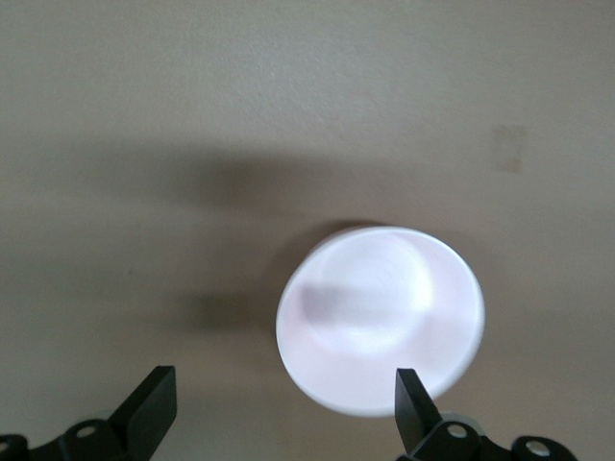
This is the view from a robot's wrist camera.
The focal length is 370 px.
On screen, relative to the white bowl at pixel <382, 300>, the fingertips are lower.
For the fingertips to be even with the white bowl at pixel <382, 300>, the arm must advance 3.8 inches.
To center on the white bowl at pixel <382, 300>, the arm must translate right.
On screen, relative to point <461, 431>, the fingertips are higher.
